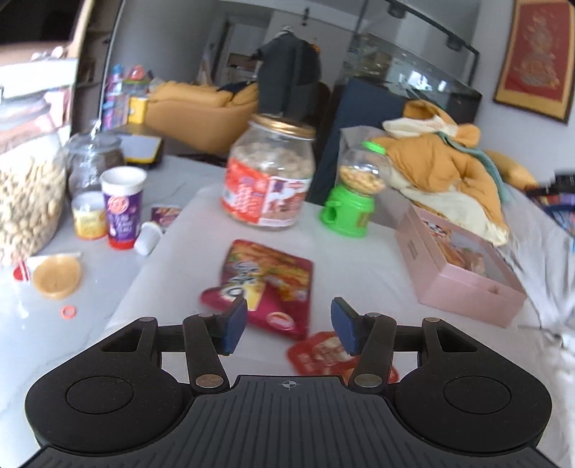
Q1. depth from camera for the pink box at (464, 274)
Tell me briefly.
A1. The depth of the pink box at (464, 274) is 28.7 centimeters.

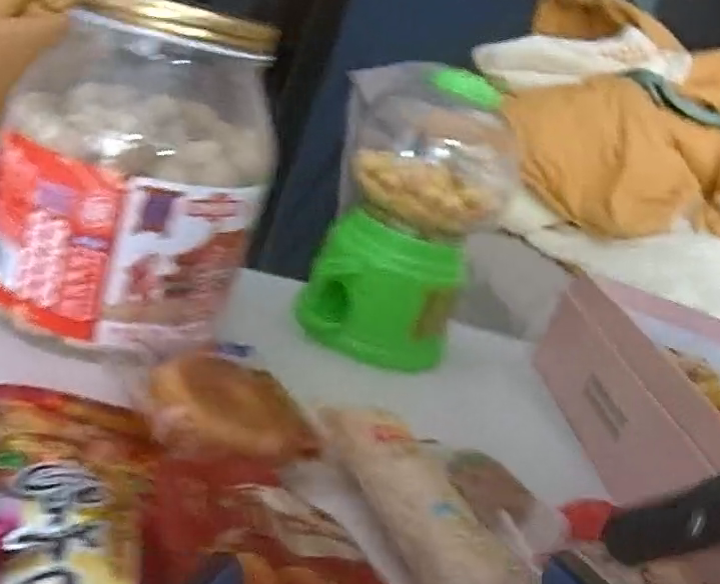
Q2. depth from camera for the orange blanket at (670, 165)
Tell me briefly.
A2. The depth of the orange blanket at (670, 165) is 105.4 centimeters.

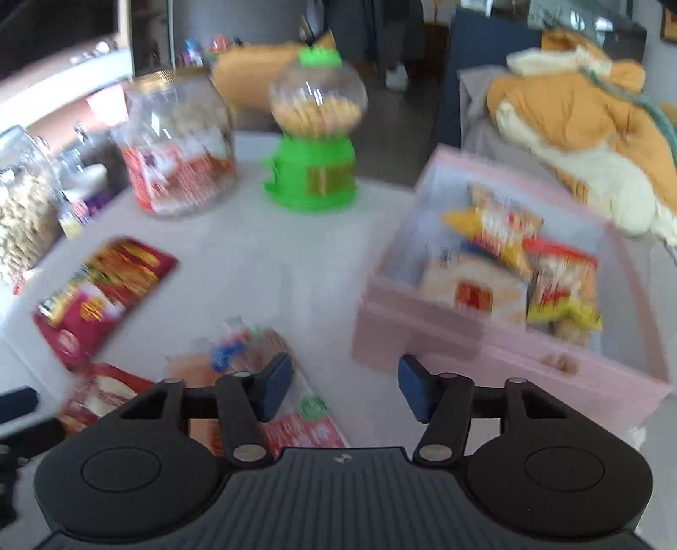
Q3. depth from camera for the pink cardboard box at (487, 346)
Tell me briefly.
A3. The depth of the pink cardboard box at (487, 346) is 13.6 centimeters.

